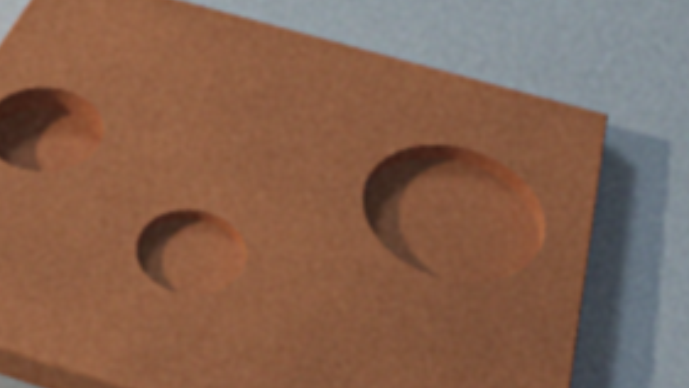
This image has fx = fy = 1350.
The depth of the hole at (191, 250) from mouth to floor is 0.3 cm.
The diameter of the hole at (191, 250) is 2.4 cm.
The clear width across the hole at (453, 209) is 4.2 cm.
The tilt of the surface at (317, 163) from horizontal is 0 degrees.
